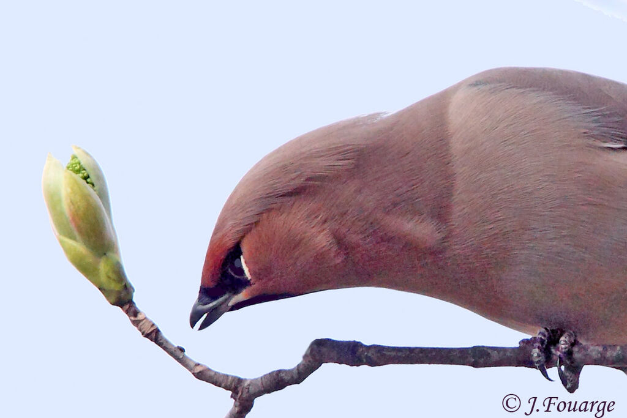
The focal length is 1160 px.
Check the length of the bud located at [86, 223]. 3.4 cm.
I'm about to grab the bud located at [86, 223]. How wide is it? About 1.2 cm across.
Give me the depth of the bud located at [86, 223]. The bud located at [86, 223] sits about 23.7 cm away.
